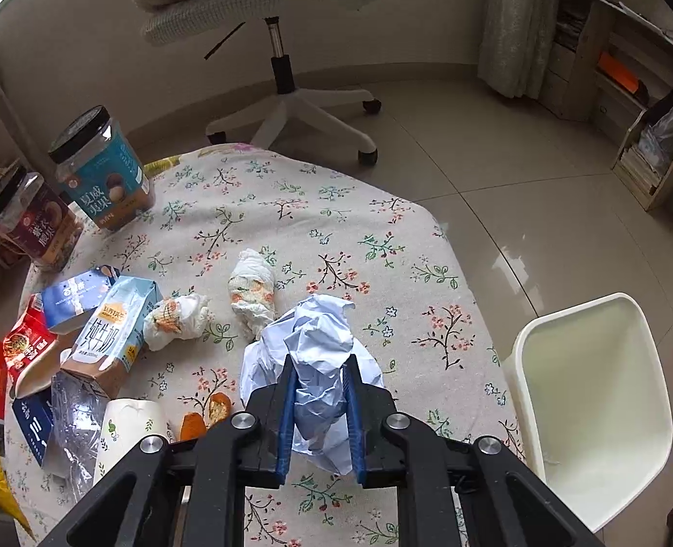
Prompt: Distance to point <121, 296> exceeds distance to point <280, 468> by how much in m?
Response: 0.170 m

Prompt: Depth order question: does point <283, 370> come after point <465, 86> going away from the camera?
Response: no

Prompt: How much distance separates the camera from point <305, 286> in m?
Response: 0.264 m

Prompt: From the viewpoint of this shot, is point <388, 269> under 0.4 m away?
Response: yes

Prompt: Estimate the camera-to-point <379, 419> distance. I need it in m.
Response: 0.076 m

